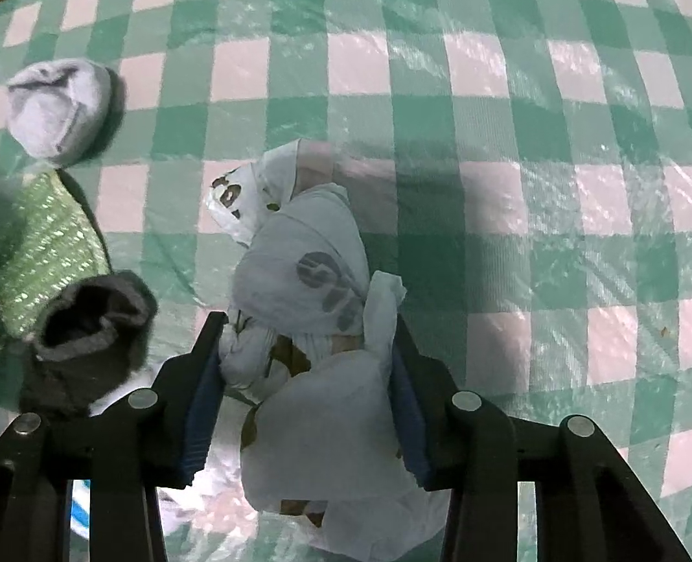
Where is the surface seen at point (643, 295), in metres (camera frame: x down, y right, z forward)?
(0.013, 0.146, 0.156)

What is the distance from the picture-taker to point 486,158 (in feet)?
0.55

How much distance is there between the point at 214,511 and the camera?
5.90 inches

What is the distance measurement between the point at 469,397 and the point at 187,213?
145 millimetres

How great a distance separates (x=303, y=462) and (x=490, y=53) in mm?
193

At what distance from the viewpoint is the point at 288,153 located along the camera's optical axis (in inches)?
5.04

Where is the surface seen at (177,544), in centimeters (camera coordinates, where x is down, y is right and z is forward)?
(12.7, -7.2, 14.5)

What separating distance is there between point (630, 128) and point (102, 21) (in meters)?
0.31

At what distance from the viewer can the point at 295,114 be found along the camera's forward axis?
17.3 cm

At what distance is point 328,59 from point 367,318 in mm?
133

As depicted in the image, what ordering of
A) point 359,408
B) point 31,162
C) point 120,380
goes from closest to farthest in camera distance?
point 359,408 → point 120,380 → point 31,162

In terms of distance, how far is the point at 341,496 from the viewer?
9.1 centimetres

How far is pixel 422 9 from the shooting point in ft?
0.55

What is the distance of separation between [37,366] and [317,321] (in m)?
0.12

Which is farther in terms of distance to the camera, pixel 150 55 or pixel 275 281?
pixel 150 55

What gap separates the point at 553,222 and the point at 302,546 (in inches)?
7.10

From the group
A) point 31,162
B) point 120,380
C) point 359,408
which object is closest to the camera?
point 359,408

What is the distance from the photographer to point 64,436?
0.216ft

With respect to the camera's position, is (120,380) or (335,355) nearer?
(335,355)

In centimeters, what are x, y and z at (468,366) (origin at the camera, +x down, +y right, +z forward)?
(3.7, 5.2, 16.1)

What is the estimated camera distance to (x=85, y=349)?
0.415 ft

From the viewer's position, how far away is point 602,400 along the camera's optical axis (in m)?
0.15

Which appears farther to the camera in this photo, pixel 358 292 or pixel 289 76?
pixel 289 76
